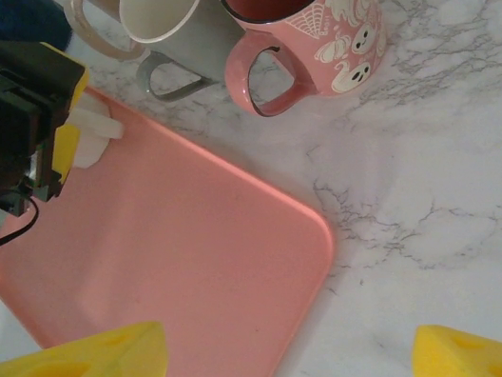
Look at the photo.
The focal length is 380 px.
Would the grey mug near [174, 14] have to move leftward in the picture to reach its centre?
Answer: no
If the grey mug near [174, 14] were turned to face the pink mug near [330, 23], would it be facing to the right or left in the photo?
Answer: right
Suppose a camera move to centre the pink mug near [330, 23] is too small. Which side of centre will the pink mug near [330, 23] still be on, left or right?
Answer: right
